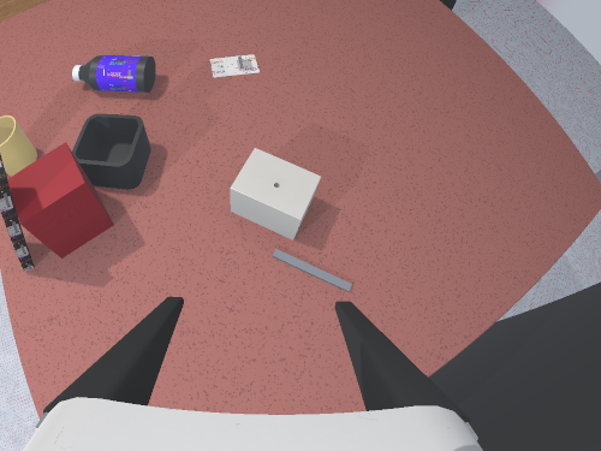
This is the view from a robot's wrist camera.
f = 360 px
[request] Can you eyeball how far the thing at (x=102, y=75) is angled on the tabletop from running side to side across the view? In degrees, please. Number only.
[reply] 3
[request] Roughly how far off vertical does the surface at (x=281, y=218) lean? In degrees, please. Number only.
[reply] 1
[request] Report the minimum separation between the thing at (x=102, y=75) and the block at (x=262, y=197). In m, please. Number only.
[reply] 0.236
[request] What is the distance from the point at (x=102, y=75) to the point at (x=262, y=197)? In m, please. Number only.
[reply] 0.358
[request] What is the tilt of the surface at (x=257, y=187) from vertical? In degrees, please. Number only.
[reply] 90
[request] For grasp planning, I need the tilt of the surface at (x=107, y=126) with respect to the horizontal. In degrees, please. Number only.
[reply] 90
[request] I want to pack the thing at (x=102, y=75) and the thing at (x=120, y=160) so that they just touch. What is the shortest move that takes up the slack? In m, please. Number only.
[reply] 0.088
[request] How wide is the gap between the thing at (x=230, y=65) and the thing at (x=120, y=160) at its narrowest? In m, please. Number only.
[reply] 0.177
